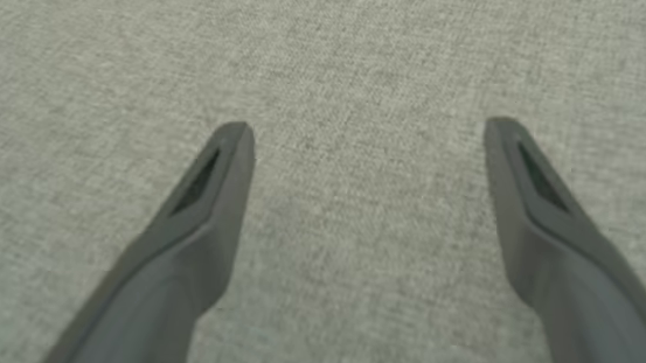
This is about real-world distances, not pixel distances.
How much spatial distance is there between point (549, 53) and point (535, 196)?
2.44 inches

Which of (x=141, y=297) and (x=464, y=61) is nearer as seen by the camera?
(x=141, y=297)

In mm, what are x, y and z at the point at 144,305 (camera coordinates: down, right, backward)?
(15, -22, -74)

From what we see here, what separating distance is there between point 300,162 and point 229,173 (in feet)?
0.102

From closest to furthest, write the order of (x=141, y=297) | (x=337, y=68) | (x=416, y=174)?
1. (x=141, y=297)
2. (x=416, y=174)
3. (x=337, y=68)

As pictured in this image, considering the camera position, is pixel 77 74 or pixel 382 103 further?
pixel 77 74

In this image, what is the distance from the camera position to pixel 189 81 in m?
0.145

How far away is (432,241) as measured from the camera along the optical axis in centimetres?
10.9

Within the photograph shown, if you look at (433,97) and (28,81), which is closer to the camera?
(433,97)

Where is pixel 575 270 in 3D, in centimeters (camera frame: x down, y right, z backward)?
(1.1, 3.3, -7.6)

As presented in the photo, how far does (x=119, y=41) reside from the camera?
0.526 ft

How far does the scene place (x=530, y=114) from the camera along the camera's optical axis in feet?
0.404

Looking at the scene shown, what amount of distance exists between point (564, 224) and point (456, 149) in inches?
1.62

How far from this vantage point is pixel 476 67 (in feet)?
0.442

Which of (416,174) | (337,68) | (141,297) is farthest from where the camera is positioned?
(337,68)

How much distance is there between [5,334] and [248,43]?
3.33 inches

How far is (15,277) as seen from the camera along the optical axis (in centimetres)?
11.8

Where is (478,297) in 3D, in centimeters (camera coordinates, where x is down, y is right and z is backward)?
(1.9, 2.7, -10.1)

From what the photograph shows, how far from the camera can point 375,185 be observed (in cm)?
11.8

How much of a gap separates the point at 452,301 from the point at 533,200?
0.025m

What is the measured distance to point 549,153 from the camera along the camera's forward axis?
0.116 m

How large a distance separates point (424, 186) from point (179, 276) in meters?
0.054

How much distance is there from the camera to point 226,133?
10.4cm
